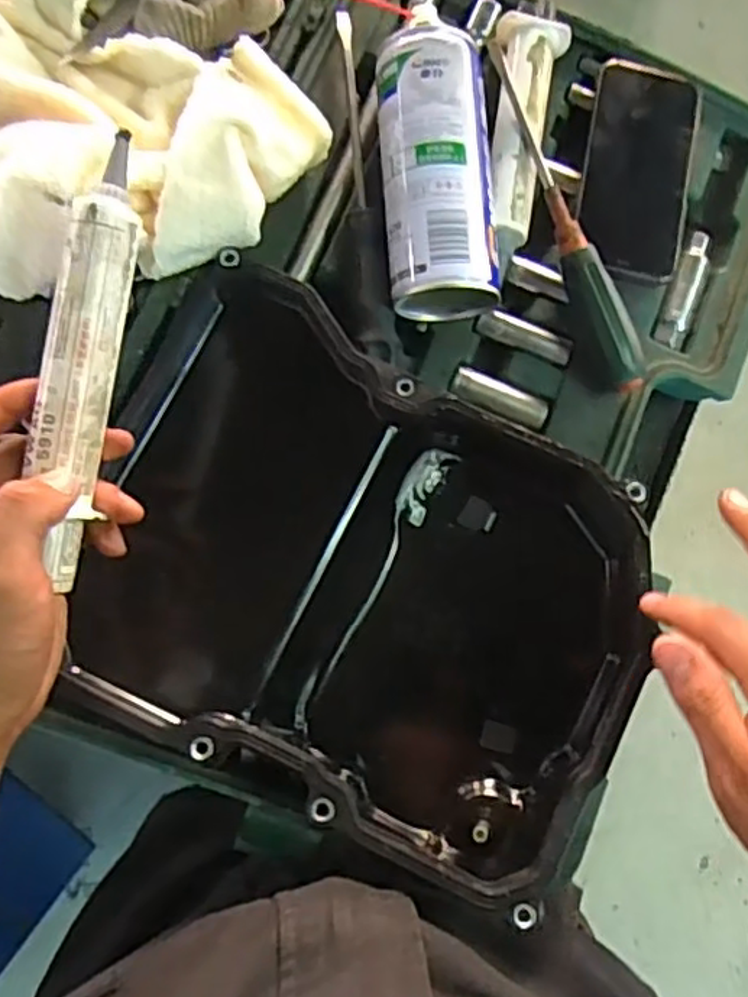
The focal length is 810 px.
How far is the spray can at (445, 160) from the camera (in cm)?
49.4
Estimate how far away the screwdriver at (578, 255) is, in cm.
51.4
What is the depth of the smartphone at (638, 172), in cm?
53.8
